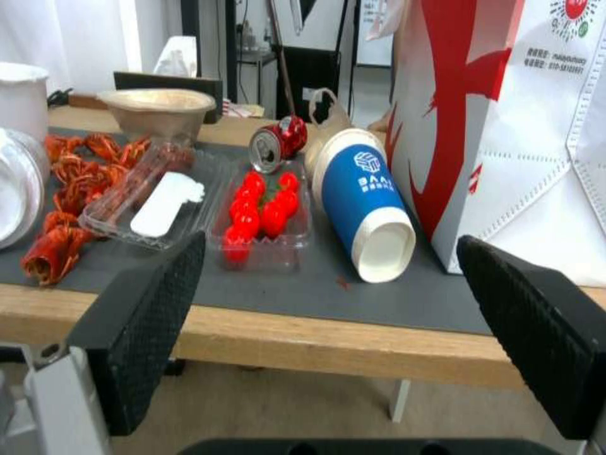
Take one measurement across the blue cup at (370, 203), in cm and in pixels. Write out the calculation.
Physical size ≈ 7.4 cm
Opposite edges: (329, 220), (398, 193)
Size in pixels = sqrt((398 - 329)^2 + (220 - 193)^2) = 74 px
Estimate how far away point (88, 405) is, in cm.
6.2
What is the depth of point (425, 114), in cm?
35.2
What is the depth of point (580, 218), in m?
0.290
